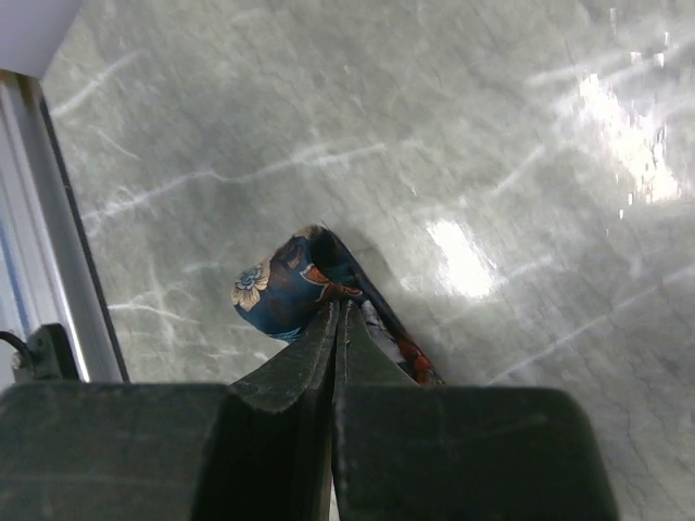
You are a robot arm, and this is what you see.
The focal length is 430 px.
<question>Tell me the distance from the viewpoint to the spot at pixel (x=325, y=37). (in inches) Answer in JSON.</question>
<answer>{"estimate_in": 6.4}</answer>
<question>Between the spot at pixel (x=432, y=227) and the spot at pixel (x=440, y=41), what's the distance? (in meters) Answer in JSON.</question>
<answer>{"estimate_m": 0.061}</answer>
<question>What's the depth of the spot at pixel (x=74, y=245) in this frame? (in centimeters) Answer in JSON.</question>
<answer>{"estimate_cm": 28.1}</answer>
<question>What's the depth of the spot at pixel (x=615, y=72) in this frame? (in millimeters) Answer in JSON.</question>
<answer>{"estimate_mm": 113}</answer>
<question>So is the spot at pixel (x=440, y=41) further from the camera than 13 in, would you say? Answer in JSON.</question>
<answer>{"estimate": false}</answer>
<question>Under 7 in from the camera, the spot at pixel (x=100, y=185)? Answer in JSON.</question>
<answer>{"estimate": false}</answer>
